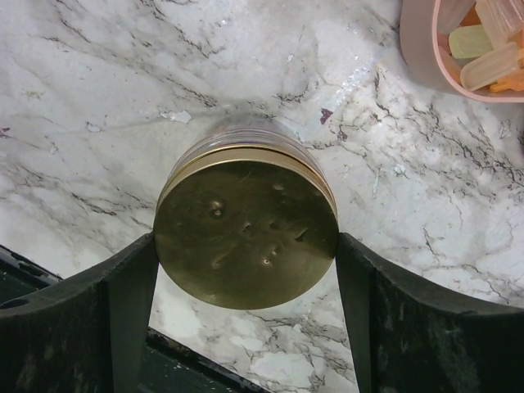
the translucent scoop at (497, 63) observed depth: 0.164 m
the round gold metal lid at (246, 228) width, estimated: 0.080 m
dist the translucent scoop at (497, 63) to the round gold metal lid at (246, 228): 0.154 m
